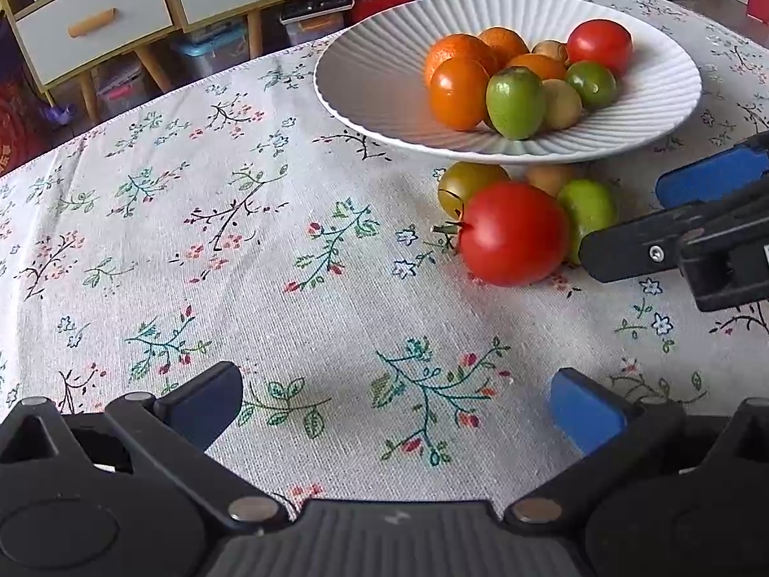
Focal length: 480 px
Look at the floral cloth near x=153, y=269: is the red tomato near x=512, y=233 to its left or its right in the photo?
right
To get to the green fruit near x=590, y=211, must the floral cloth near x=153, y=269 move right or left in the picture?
right
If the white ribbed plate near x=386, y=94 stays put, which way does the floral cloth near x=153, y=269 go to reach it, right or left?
right
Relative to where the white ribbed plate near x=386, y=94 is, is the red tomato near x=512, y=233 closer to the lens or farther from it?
closer
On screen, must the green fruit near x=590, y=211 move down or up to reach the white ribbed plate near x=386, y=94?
up
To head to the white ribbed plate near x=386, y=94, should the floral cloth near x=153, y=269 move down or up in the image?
up
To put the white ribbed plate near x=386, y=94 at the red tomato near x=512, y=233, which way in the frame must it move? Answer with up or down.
down
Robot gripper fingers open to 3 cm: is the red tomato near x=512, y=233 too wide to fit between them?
yep
